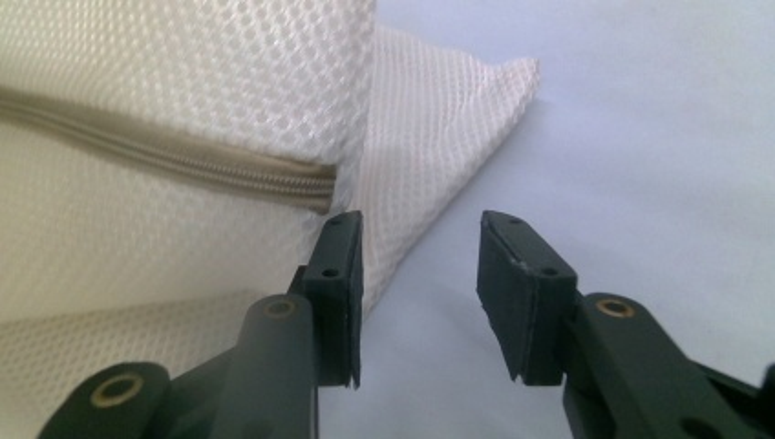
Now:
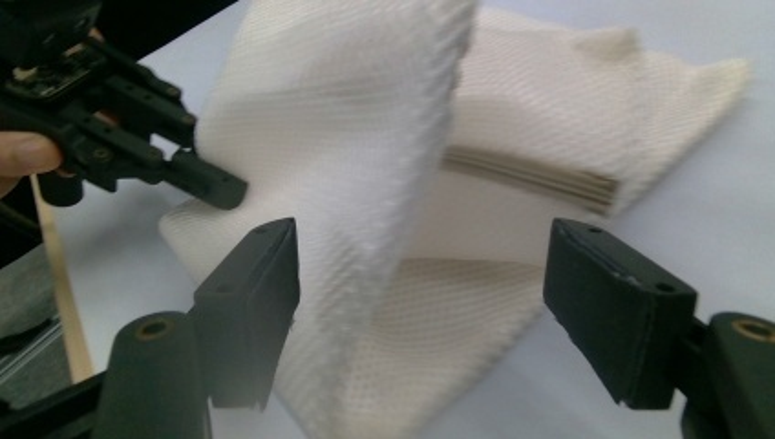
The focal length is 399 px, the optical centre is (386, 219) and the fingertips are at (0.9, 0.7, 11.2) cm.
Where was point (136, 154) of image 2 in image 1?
out of view
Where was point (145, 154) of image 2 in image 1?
out of view
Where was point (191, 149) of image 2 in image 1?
out of view
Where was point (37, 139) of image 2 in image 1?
out of view
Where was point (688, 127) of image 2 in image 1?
[480, 136]
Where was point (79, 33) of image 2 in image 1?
out of view
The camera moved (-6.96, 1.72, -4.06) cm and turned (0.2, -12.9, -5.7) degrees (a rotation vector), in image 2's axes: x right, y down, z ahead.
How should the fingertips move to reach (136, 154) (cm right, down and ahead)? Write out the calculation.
Same point in image 1: out of view, so can't triangulate
Estimated depth ≈ 20.9 cm
Right of the camera ≈ -13.3 cm
Down from the camera ≈ -3.4 cm
Offset = (right, down, depth) - fingertips = (-13.3, -3.4, 20.9) - (0.9, 0.7, 11.2) = (-14.2, -4.1, 9.7) cm
Between the fingers? no
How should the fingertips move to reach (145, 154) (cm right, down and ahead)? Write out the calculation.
Same point in image 1: out of view, so can't triangulate
Estimated depth ≈ 21.0 cm
Right of the camera = (x - centre x) · depth / focal length = (145 - 386) · 21.0 / 399 = -12.7 cm
Down from the camera = (y - centre y) · depth / focal length = (154 - 219) · 21.0 / 399 = -3.4 cm
Offset = (right, down, depth) - fingertips = (-12.7, -3.4, 21.0) - (0.9, 0.7, 11.2) = (-13.6, -4.1, 9.8) cm
Between the fingers? no
